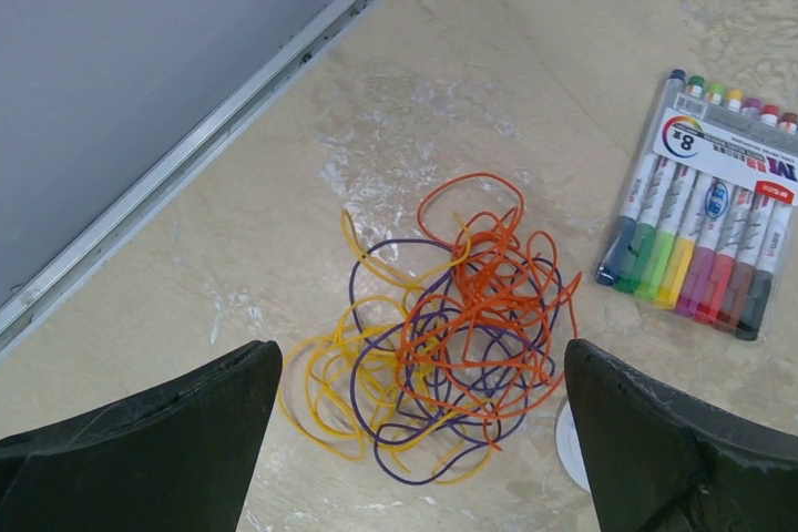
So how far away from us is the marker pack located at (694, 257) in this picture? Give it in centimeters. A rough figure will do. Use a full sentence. The estimated depth of the marker pack located at (694, 257) from the camera is 28 cm.
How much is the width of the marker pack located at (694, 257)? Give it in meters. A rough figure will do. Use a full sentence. A gripper closing on the marker pack located at (694, 257) needs an opening of about 0.10 m.
